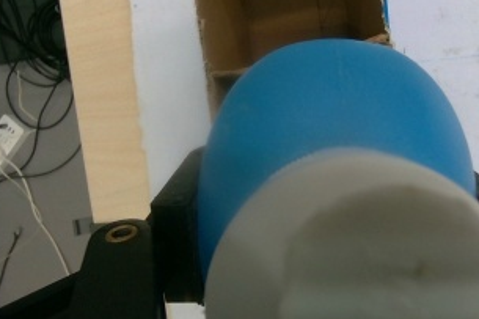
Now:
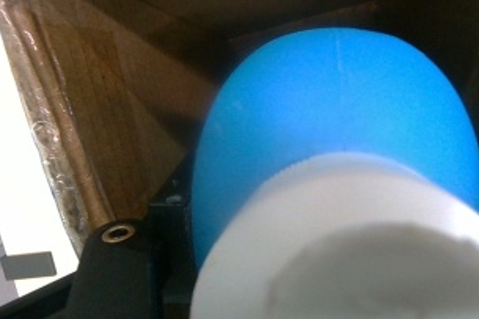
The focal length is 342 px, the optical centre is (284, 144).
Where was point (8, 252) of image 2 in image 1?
[95, 220]
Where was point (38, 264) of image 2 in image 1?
hidden
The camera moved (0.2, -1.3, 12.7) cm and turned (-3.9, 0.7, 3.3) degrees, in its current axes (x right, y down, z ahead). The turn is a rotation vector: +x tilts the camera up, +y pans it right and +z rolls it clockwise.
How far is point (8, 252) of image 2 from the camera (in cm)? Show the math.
Match in image 1: (95, 220)
Lens distortion: small
Corrected for the turn = (95, 220) rotated by (3.9, -0.7, -3.3) degrees = (96, 207)
Disparity in x = 96 - 8 = 88 px
Pixels from centre = 96 - 284 = -188 px
Depth = (focal length * move right - pixels from centre * move ahead) / disparity = (342 * 0.2 - (-188) * 12.7) / 88 = (68.4 - (-2387.6)) / 88 = 2456 / 88 = 27.9 cm
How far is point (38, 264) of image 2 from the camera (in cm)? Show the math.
Match in image 1: hidden, so can't triangulate
Depth by eye: about 27.3 cm
